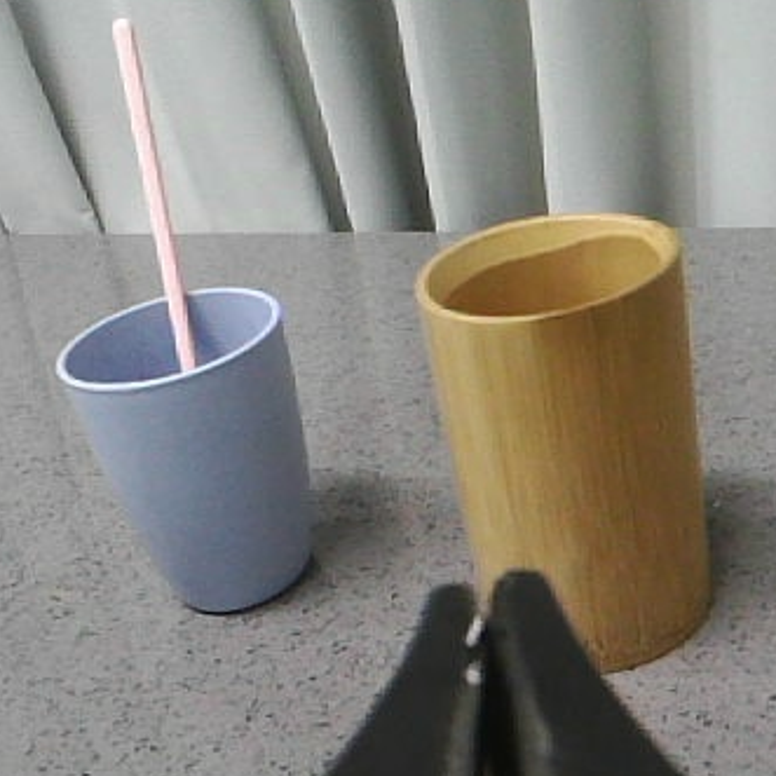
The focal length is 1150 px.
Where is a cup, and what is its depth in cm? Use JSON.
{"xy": [198, 448], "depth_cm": 38.5}
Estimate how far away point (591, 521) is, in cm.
34.3
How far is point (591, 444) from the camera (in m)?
0.331
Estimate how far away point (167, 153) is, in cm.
82.0
